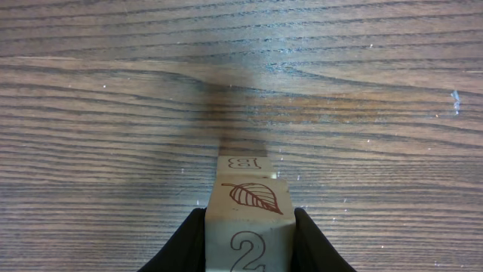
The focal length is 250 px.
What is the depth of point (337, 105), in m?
0.146
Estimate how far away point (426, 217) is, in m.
0.164
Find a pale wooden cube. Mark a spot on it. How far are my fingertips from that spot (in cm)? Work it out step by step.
Where the fingertips would meet: at (240, 223), depth ~ 9.5 cm
Pale wooden cube: at (249, 217), depth ~ 7.9 cm
Forward = object depth - fingertip depth = 7.9 - 9.5 = -1.6 cm
Right of the fingertips ~ 0.3 cm
Down from the fingertips ~ -0.7 cm
Straight-line distance = sqrt(forward**2 + right**2 + down**2) = sqrt((-1.6)**2 + 0.3**2 + (-0.7)**2) = 1.8 cm
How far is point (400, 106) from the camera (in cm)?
14.8
